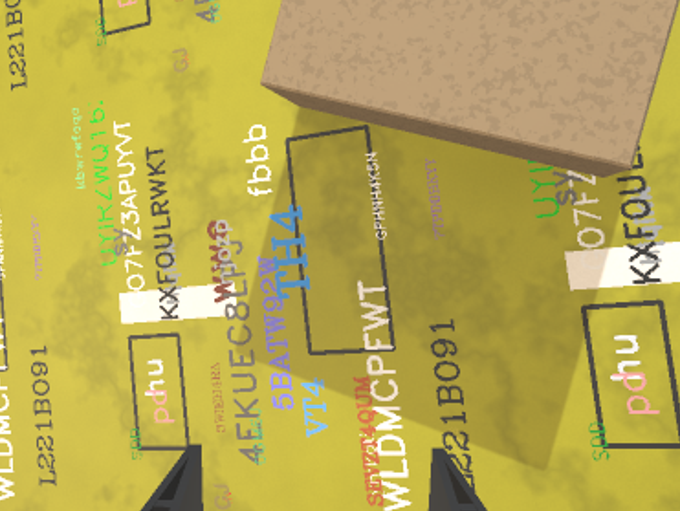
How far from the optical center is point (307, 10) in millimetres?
161

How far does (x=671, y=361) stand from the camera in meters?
0.180

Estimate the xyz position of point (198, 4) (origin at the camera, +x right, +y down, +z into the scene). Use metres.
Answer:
(-0.057, -0.100, 0.212)

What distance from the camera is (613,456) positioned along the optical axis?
187 millimetres

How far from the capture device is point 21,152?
238mm

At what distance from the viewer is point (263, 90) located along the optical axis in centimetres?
20.8

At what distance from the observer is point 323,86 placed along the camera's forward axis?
0.162m

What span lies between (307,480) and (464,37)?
16.2cm

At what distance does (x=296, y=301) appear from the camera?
210 mm

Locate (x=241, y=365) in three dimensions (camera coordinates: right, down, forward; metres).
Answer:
(-0.038, 0.041, 0.218)

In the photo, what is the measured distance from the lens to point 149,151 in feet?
0.728

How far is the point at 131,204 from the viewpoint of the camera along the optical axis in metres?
0.226

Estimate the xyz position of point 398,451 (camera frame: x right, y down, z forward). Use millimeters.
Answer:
(20, 67, 204)
